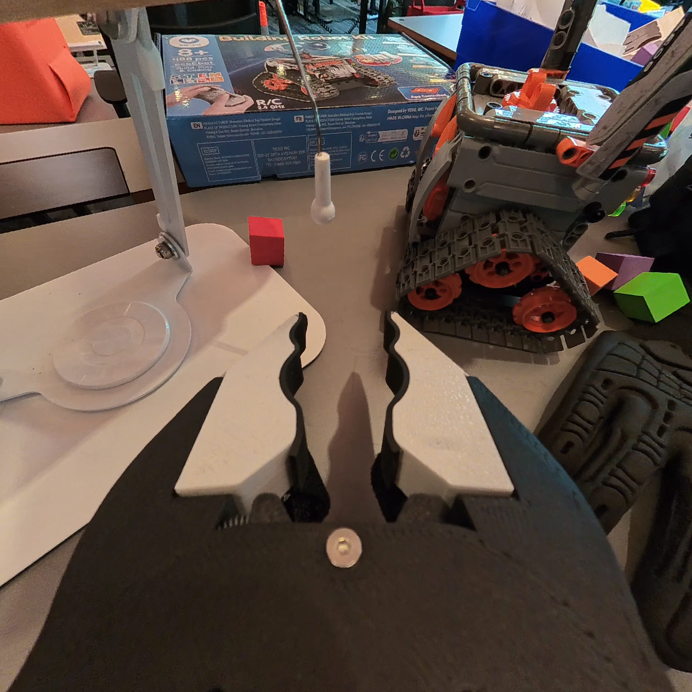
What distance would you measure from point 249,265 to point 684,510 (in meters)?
0.289

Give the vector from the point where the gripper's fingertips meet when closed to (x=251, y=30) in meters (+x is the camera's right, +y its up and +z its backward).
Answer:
(-0.287, 0.939, -0.726)

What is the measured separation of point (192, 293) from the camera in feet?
0.685

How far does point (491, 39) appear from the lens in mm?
347

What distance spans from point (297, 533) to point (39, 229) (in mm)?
328

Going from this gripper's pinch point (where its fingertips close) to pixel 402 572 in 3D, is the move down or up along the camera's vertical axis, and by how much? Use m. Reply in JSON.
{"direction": "down", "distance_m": 0.052}

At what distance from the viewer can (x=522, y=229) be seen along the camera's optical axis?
15.7 cm

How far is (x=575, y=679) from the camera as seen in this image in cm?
3.7

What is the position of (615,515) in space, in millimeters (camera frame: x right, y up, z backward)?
(124, -78, -134)

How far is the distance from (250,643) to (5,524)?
0.175 m

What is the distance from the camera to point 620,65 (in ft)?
0.816

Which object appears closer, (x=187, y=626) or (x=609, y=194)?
(x=187, y=626)

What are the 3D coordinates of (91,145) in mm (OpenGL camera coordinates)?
(-269, 213, -307)

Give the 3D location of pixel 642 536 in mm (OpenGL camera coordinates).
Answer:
(154, -99, -150)

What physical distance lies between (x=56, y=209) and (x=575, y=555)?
38.6 centimetres

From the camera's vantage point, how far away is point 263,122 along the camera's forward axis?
0.257 m

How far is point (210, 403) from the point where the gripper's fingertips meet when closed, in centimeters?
8.5

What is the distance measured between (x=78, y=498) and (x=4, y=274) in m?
0.185

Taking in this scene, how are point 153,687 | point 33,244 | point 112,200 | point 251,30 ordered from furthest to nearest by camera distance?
1. point 251,30
2. point 112,200
3. point 33,244
4. point 153,687

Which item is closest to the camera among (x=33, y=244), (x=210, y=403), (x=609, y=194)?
(x=210, y=403)

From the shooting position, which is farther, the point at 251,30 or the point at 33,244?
the point at 251,30

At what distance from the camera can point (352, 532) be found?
0.169 ft

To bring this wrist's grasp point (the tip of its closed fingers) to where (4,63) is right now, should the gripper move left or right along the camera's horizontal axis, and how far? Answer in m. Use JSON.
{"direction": "left", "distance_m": 1.081}

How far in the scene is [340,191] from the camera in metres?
0.295

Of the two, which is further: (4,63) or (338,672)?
(4,63)

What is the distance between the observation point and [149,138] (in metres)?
0.131

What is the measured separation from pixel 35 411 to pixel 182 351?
79mm
